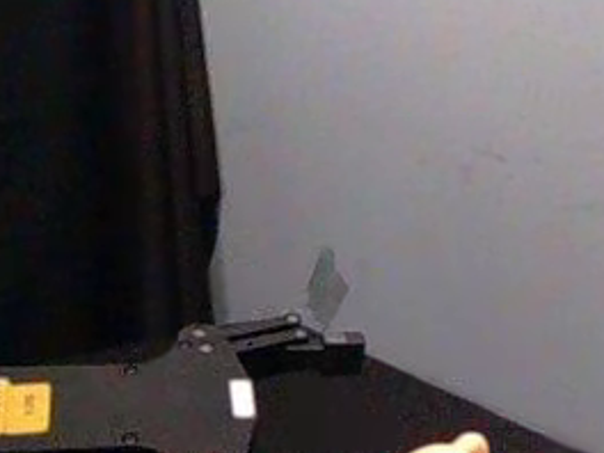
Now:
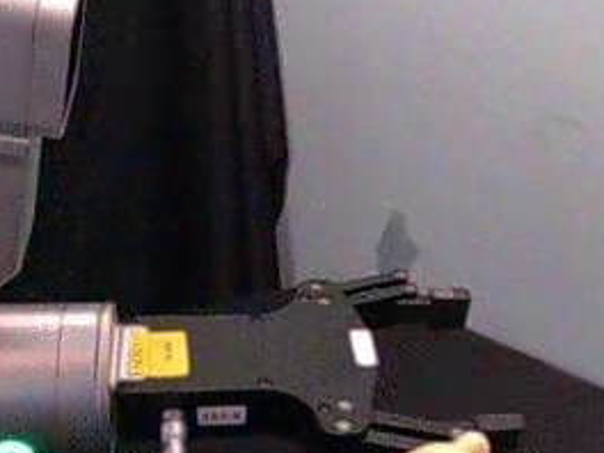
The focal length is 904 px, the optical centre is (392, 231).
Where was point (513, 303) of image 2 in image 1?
[441, 343]
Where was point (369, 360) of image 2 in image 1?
[247, 412]
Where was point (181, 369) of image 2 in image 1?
[41, 425]
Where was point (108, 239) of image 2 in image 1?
[32, 279]
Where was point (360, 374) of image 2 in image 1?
[236, 427]
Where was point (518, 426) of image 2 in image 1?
out of view
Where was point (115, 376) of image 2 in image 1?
out of view
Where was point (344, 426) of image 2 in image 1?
out of view
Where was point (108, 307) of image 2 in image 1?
out of view
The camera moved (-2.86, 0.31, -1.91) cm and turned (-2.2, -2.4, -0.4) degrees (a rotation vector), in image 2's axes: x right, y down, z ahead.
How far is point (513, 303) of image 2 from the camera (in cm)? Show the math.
In image 1: (441, 343)
Lens distortion: small
Corrected for the turn = (441, 343) rotated by (2.2, 2.4, 0.4) degrees = (478, 309)
Disparity in x = 478 − 513 = -35 px
Pixels from centre = 478 − 392 = 86 px
Depth = (focal length × move right − pixels from centre × move ahead) / disparity = (904 × (-2.86) − 86 × (-1.91)) / (-35) = (-2585.44 − (-164.26)) / (-35) = -2421.18 / (-35) = 69.2 cm
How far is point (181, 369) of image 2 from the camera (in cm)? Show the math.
In image 1: (41, 425)
Lens distortion: small
Corrected for the turn = (41, 425) rotated by (2.2, 2.4, 0.4) degrees = (85, 384)
Disparity in x = 85 − 181 = -96 px
Pixels from centre = 85 − 392 = -307 px
Depth = (focal length × move right − pixels from centre × move ahead) / disparity = (904 × (-2.86) − (-307) × (-1.91)) / (-96) = (-2585.44 − 586.37) / (-96) = -3171.81 / (-96) = 33.0 cm
